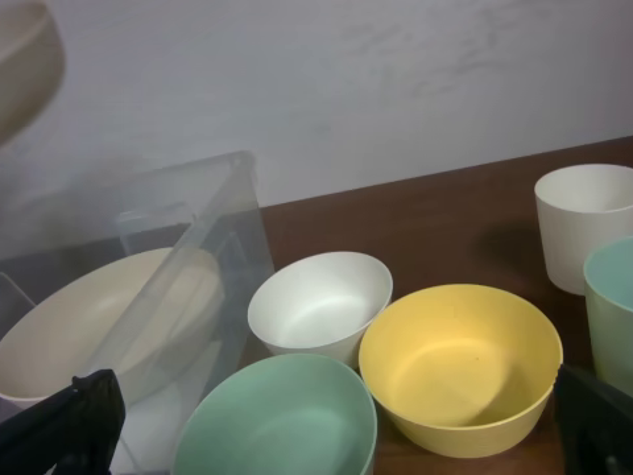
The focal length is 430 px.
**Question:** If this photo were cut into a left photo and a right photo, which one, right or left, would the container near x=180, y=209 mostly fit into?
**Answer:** left

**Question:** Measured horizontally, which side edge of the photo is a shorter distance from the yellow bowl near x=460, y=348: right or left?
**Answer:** right

